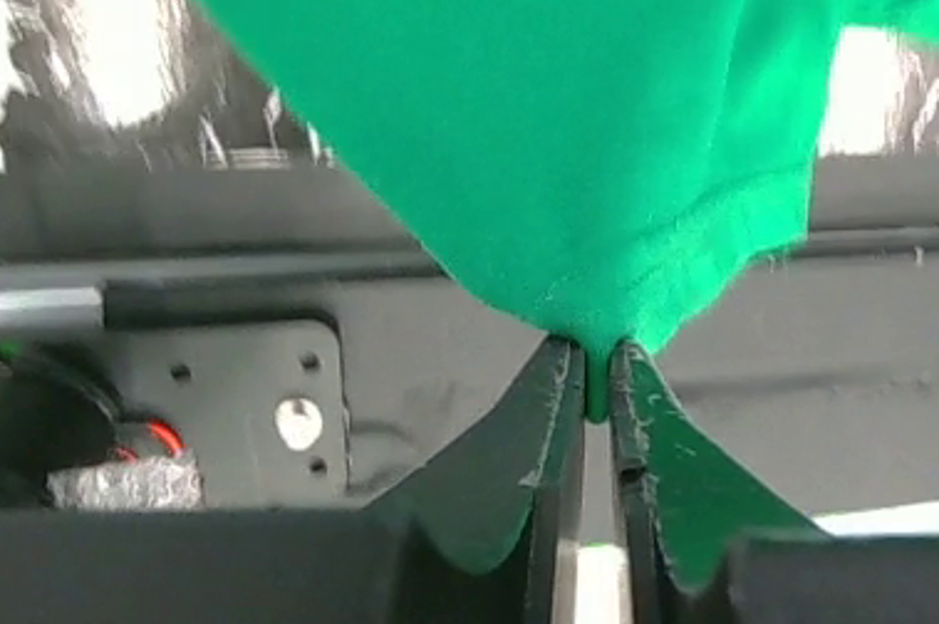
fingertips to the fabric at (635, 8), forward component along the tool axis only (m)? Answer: 0.147 m or so.
